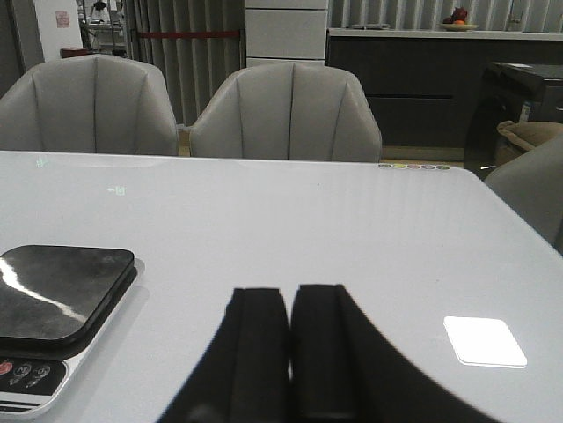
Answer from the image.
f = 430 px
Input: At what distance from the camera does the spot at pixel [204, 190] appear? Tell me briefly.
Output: The spot at pixel [204, 190] has a depth from the camera of 72.4cm.
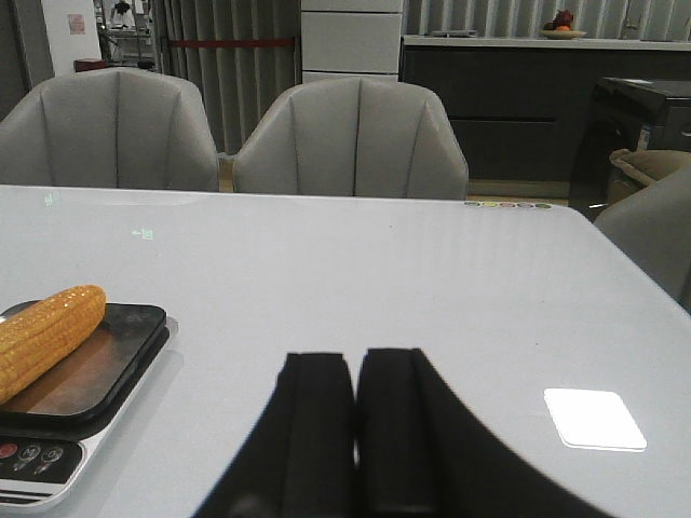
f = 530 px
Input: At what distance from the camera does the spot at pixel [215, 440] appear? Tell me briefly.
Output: The spot at pixel [215, 440] has a depth from the camera of 36.6cm.
